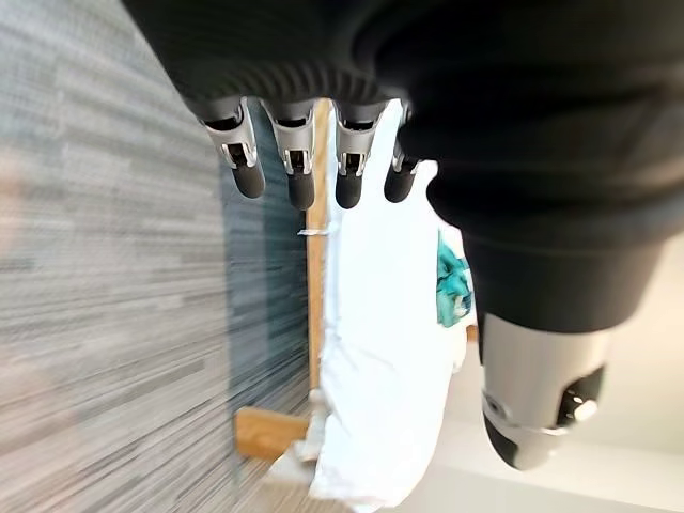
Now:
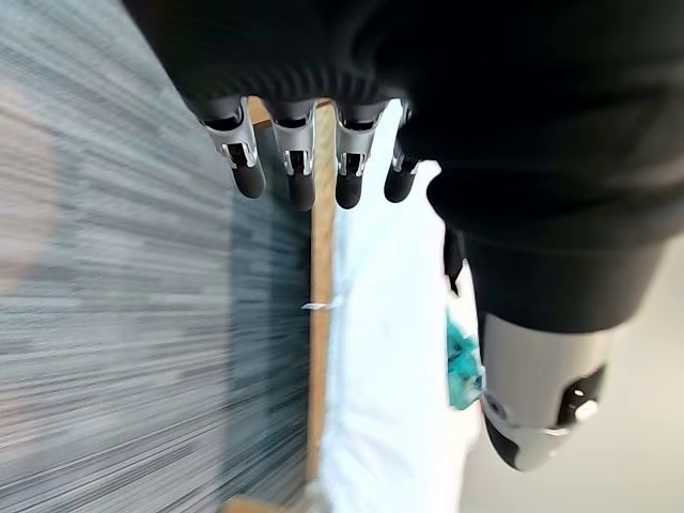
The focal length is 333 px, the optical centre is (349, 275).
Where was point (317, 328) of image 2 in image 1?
[313, 255]
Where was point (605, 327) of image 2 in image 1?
on the gripper
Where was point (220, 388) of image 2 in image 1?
[223, 313]
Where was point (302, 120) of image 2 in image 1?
on the gripper
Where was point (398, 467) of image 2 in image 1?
[392, 375]
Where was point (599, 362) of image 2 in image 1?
on the gripper
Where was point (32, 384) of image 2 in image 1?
[39, 302]
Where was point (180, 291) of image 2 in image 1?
[173, 216]
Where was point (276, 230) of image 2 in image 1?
[266, 156]
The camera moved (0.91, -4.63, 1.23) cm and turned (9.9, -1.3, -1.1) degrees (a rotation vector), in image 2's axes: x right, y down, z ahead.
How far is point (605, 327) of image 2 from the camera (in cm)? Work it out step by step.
Same point in image 1: it moves with the camera, so can't triangulate
Depth ≈ 7.1 cm
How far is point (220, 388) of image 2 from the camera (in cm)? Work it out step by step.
Same point in image 1: (223, 313)
Lens distortion: small
Corrected for the turn = (223, 313) rotated by (-9.9, 1.3, 1.1) degrees = (226, 370)
Disparity in y = 370 - 388 = -18 px
Pixels from centre = 370 - 275 = 95 px
Depth = (focal length * move down - pixels from centre * move ahead) / disparity = (333 * (-4.63) - 95 * 1.23) / (-18) = (-1541.79 - 116.85) / (-18) = -1658.64 / (-18) = 92.1 cm
